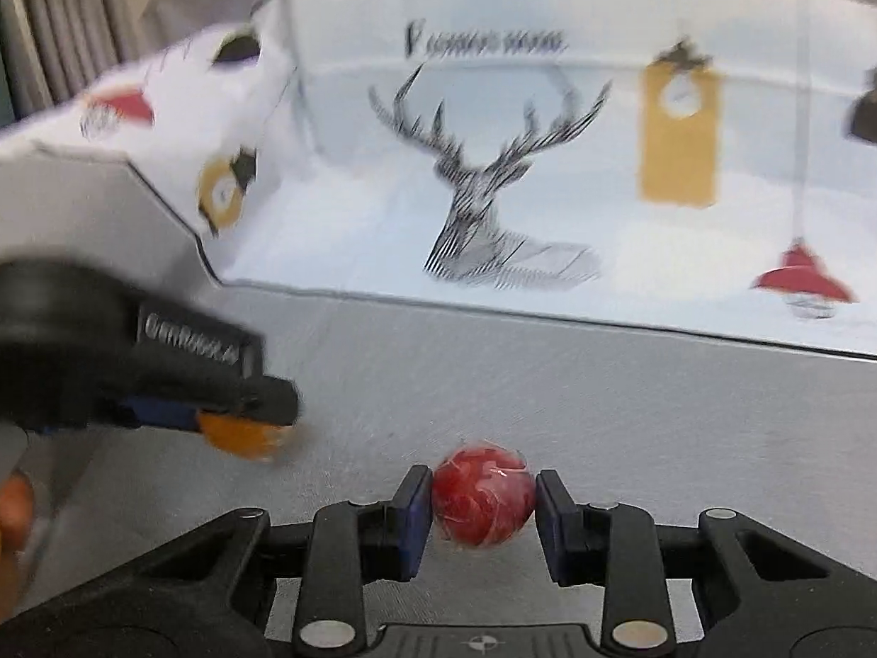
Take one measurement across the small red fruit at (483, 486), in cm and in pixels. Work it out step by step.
Real span ~ 2.7 cm
Edges: (483, 445), (483, 546)
Span in the image = 546 - 445 = 101 px
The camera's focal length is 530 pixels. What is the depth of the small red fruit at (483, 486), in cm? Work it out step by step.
Distance = focal length * real span / span in the image = 530 * 2.7 / 101 = 14.2 cm
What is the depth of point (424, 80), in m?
0.390
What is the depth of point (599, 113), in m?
0.372
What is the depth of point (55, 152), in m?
0.257
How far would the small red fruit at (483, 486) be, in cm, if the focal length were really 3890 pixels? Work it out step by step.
Distance = focal length * real span / span in the image = 3890 * 2.7 / 101 = 104.0 cm
